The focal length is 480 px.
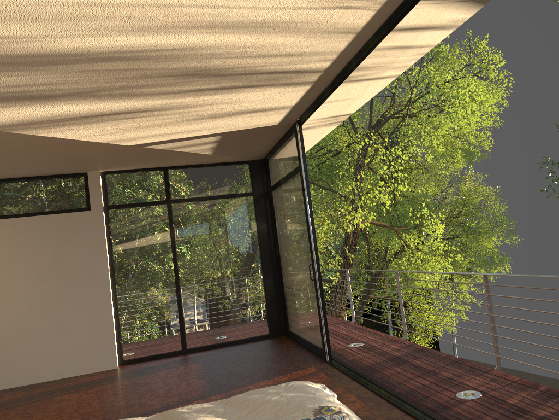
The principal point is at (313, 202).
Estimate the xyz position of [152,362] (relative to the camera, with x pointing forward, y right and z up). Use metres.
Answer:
(6.01, -2.01, -1.99)

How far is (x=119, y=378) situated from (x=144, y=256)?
1551 mm

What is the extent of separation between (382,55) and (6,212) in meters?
4.98

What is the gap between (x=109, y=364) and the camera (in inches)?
234

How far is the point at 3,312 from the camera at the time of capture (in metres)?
5.69

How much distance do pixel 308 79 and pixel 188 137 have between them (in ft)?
4.55

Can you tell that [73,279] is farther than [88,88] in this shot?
Yes

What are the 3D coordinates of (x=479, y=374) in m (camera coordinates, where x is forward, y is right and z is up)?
(3.82, 1.31, -1.36)

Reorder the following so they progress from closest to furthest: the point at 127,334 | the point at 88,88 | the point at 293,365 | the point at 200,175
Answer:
1. the point at 88,88
2. the point at 293,365
3. the point at 127,334
4. the point at 200,175

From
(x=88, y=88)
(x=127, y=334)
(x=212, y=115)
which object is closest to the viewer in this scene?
(x=88, y=88)

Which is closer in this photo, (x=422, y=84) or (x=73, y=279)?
(x=73, y=279)

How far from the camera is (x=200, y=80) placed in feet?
10.0

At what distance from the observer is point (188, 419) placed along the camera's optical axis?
1796 millimetres

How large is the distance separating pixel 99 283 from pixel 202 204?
5.31ft

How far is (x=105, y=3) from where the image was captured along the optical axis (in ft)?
6.27

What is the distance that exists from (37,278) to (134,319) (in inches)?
48.7

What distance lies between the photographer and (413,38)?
347 cm

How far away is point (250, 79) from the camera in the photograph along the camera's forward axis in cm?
331

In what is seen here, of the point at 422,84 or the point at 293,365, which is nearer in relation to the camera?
the point at 293,365

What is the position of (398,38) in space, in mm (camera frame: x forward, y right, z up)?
(3362, 597, 1146)

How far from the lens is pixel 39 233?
589 centimetres

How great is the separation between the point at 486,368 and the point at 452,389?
1.82 ft

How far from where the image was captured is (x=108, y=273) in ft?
19.9
